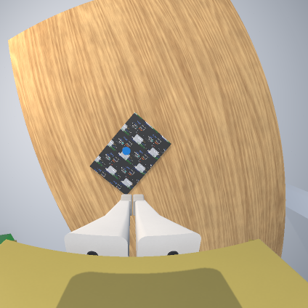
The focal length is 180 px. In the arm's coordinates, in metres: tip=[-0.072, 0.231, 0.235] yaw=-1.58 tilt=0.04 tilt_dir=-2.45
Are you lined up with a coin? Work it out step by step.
Coin: at (125, 150)
Where the gripper would land: (129, 153)
Error right in the picture ≈ -0.009 m
Error up in the picture ≈ 0.006 m
Picture right, in the arm's axes = (cos(yaw), sin(yaw)) = (cos(-1.58), sin(-1.58)) = (-0.009, -1.000)
Picture up, in the arm's axes = (-sin(yaw), cos(yaw)) = (1.000, -0.009)
Move = error right × picture right + error up × picture up = -0.009 × (-0.009, -1.000) + 0.006 × (1.000, -0.009) = (0.006, 0.009) m
Target = tip + move = (-0.072, 0.231) + (0.006, 0.009) = (-0.066, 0.240) m
Length of the move = √(0.006² + 0.009²) = 0.011 m
Lined up (within 0.02 m)? 0.011 < 0.02, so yes
